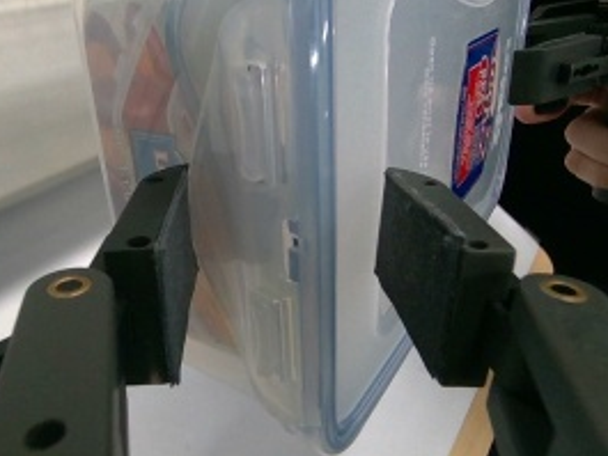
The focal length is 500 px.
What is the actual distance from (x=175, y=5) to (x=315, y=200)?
2.02 inches

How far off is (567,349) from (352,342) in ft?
0.244

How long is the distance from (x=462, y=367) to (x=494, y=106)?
0.166 m

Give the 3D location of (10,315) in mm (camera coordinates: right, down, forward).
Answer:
(-138, 41, 221)

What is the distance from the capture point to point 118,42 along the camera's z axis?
11.9 centimetres

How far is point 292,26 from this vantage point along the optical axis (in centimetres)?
9.1

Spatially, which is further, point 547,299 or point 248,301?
point 248,301

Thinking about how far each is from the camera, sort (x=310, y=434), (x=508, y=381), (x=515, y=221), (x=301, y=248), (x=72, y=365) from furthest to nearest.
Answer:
(x=515, y=221) > (x=310, y=434) > (x=301, y=248) > (x=508, y=381) > (x=72, y=365)

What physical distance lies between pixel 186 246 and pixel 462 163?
0.140m

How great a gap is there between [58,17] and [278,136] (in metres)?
0.326

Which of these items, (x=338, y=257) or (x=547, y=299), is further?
(x=338, y=257)

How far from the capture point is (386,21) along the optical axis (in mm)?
122

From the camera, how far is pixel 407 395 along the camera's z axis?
319 millimetres

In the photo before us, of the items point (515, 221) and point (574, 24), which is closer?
point (574, 24)

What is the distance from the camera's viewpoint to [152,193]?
0.316 ft

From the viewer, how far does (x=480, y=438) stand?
0.330m

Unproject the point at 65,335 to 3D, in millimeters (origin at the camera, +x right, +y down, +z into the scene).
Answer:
(-31, 14, 62)

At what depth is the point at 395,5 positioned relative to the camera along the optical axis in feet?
0.412

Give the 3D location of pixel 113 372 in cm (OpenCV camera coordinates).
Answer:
(-2.3, 1.7, 5.8)

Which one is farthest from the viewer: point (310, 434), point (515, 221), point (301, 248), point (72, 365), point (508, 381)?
point (515, 221)

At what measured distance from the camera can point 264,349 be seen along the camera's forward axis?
0.127 meters

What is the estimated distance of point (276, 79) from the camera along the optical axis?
0.313ft

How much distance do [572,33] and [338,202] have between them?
0.724 feet
